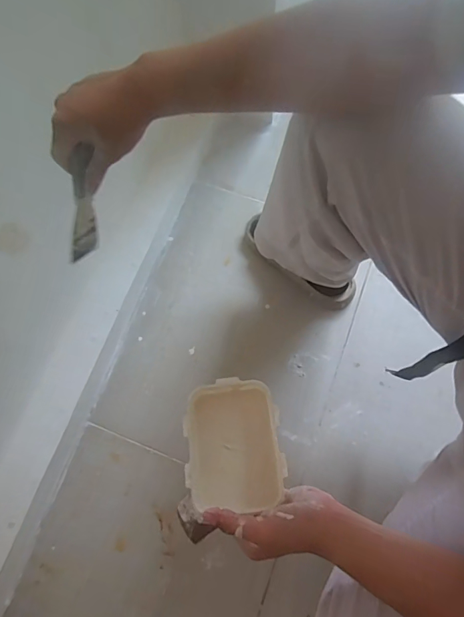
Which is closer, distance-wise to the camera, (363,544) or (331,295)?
(363,544)

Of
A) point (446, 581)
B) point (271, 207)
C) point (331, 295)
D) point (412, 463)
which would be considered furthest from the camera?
point (331, 295)

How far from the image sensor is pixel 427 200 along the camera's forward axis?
396 mm

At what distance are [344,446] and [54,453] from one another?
0.532 m

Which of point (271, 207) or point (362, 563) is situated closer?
point (362, 563)

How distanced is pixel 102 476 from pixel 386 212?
0.659 meters

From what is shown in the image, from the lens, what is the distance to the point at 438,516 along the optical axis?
1.366 ft

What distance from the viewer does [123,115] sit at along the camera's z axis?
0.407m

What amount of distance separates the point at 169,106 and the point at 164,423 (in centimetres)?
56.8

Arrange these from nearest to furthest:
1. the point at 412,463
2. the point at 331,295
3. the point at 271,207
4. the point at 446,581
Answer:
1. the point at 446,581
2. the point at 271,207
3. the point at 412,463
4. the point at 331,295

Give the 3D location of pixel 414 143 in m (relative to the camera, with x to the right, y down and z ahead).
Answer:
(0.164, -0.148, 0.365)

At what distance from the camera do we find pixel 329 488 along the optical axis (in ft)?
2.328

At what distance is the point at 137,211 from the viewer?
0.860 meters

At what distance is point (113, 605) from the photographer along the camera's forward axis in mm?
667

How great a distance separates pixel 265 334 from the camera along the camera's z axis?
2.758 ft

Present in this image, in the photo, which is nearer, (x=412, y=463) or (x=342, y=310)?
(x=412, y=463)

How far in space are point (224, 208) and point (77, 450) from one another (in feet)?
1.964

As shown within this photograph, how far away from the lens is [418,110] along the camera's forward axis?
1.131 feet

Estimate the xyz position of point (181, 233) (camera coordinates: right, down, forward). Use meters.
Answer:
(-0.115, -0.171, 0.926)

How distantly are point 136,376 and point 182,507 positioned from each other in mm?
383

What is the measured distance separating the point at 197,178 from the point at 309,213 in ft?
1.927

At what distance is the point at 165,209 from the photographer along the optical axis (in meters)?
0.907

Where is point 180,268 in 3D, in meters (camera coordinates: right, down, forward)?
(-0.115, -0.089, 0.897)
